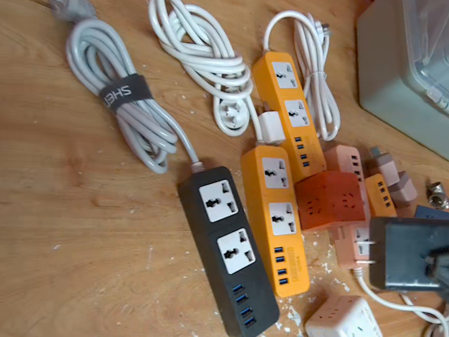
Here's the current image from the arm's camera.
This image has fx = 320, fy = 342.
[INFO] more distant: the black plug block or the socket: the socket
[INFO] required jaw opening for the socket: 55 millimetres
